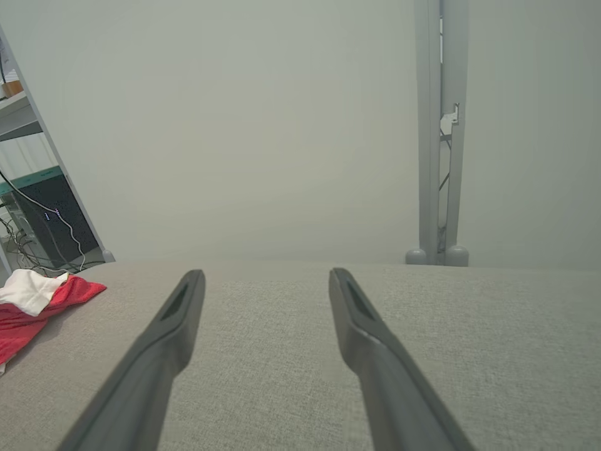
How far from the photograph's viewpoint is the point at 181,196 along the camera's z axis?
2.527 ft

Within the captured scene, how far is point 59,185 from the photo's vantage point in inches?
53.15

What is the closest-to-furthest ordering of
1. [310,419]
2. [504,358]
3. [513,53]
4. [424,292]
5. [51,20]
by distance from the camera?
1. [310,419]
2. [504,358]
3. [424,292]
4. [513,53]
5. [51,20]

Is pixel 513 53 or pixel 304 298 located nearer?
pixel 304 298

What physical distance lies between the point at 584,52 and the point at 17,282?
31.61 inches

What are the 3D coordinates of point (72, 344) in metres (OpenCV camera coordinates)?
(-0.251, 0.130, 0.300)

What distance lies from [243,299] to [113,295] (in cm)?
21.0

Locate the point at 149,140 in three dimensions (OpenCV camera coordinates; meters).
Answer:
(-0.374, -0.211, 0.737)

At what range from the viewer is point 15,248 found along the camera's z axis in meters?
1.32

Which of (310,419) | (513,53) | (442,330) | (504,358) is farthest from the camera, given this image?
(513,53)

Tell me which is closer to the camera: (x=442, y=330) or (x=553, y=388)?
(x=553, y=388)

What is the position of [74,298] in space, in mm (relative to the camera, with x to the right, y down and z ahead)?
(-306, 98, 375)

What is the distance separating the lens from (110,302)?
1.253 ft

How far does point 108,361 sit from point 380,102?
55.2cm

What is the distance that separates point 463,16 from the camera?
0.49 m

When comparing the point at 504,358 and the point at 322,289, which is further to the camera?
the point at 322,289

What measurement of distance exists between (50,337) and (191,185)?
0.49 meters

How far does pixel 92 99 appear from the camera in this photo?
741mm

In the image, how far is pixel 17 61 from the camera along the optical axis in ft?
2.51

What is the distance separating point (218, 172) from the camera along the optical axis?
71.1 centimetres

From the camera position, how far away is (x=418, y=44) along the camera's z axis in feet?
1.70

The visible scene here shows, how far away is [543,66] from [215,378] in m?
0.59

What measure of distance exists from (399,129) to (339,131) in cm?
10.5
